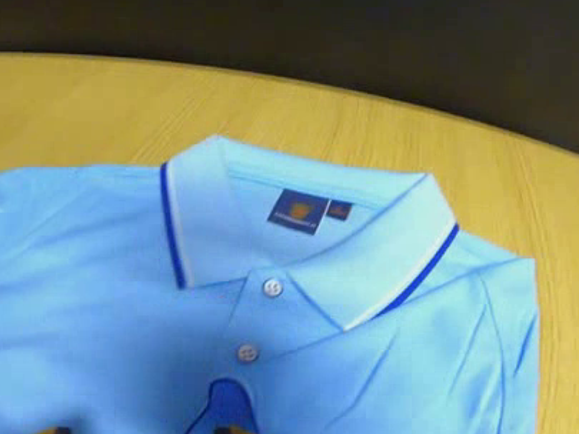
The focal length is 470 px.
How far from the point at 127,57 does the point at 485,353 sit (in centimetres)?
40.5

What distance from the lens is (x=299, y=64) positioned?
369 millimetres

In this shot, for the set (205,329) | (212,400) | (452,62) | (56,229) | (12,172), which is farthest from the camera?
(452,62)

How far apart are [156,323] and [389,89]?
289 millimetres

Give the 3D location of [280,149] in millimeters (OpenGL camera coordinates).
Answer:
(-4, 52, -311)

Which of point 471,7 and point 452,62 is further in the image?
point 452,62

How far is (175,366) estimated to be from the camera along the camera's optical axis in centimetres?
17.3

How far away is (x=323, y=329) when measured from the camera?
19.6 cm

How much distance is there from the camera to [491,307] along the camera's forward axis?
21.1 cm

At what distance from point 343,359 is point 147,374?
8.2 centimetres

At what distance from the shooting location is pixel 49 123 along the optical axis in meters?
0.314

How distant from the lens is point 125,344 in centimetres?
17.7

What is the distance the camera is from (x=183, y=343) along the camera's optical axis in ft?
0.596

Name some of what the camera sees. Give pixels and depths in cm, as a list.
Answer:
- light blue polo shirt (80, 339): 17.6 cm

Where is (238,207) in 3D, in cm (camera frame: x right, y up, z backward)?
(-2.7, 0.6, -24.6)

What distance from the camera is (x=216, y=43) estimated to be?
365 mm

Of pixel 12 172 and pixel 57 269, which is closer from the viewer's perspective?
pixel 57 269

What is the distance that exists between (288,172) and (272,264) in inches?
3.13
